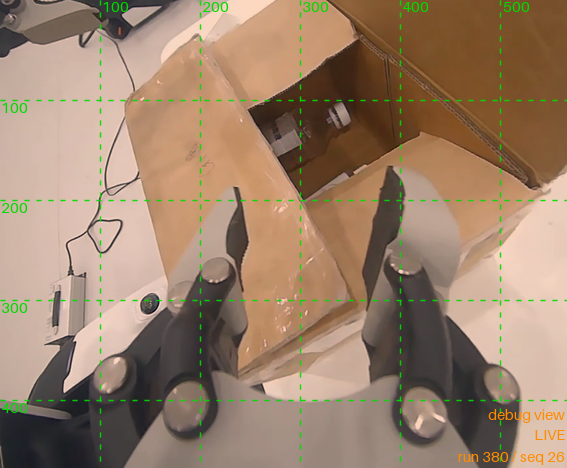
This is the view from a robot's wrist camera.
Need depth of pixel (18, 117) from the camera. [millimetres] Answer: 2058mm
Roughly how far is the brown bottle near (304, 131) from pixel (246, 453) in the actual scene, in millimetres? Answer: 360mm
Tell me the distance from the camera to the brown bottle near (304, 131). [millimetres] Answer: 378mm
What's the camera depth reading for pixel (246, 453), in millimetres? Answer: 61mm
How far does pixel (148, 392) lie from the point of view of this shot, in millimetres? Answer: 74mm
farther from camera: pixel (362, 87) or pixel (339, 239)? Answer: pixel (362, 87)
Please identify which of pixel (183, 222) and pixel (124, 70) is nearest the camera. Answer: pixel (183, 222)
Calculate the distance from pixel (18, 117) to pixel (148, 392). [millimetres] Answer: 2744mm
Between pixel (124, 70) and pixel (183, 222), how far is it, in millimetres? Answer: 1964mm
